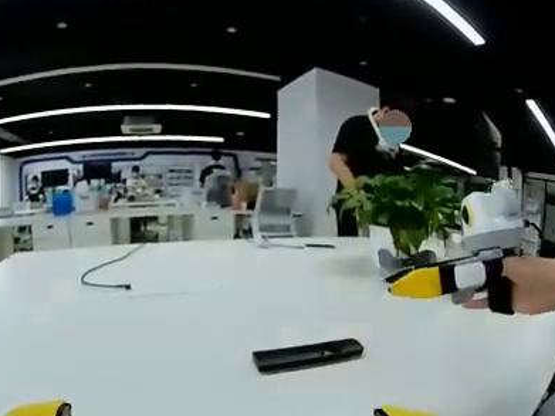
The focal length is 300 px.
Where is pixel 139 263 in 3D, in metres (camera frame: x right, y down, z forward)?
(-0.382, 0.148, 0.762)

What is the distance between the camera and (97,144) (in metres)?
4.222

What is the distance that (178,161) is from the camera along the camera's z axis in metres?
4.436

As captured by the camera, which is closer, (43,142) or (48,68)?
(48,68)

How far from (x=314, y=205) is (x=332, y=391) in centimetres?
293.6

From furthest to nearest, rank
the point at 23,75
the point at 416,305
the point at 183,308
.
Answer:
the point at 23,75 > the point at 416,305 > the point at 183,308

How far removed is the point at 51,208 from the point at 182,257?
2.900 m

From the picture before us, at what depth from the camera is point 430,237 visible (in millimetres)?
767

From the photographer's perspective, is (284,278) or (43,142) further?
(43,142)

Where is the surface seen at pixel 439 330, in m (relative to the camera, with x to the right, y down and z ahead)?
(0.295, 0.196, 0.442)

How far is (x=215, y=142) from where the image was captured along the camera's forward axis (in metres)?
4.624

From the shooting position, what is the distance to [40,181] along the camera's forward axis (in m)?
3.746

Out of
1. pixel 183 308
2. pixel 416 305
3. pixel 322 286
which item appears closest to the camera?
pixel 183 308

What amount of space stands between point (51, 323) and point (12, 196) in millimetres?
5174

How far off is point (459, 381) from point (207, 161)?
451.3cm

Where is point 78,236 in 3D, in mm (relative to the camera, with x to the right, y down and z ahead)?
(-1649, 188, 2106)

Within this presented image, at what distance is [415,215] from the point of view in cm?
74.7

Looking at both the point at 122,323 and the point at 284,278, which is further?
the point at 284,278

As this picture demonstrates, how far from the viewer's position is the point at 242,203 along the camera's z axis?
2.967m

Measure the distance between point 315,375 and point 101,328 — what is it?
32.0 cm

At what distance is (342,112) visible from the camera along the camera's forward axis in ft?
10.587

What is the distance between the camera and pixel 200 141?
454.6 centimetres

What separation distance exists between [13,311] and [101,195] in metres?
2.912
